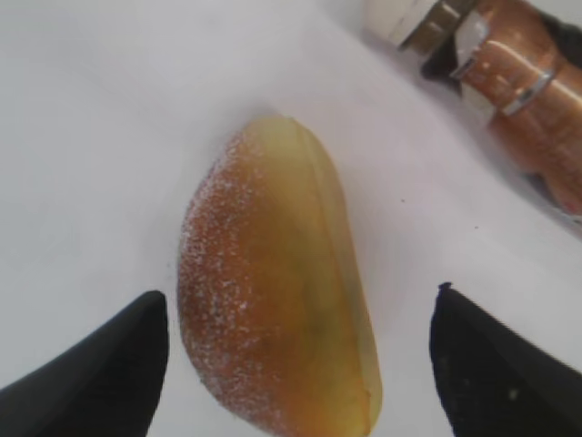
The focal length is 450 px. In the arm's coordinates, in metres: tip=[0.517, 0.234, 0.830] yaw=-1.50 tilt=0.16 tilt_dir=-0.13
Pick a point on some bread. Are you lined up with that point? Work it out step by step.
Bread: at (277, 290)
Spot straight below the gripper: (298, 309)
Gap right in the picture ≈ -0.006 m
Gap up in the picture ≈ 0.005 m
Picture right, in the arm's axes = (cos(yaw), sin(yaw)) = (cos(-1.50), sin(-1.50)) = (0.071, -0.997)
Picture up, in the arm's axes = (-sin(yaw), cos(yaw)) = (0.997, 0.071)
Move = gap right * picture right + gap up * picture up = -0.006 * (0.071, -0.997) + 0.005 * (0.997, 0.071) = (0.005, 0.006) m
New position = tip + move = (0.517, 0.234) + (0.005, 0.006) = (0.522, 0.240) m
Distance to move = sqrt(0.005^2 + 0.006^2) = 0.008 m
Lined up (within 0.02 m)? 0.008 < 0.02, so yes
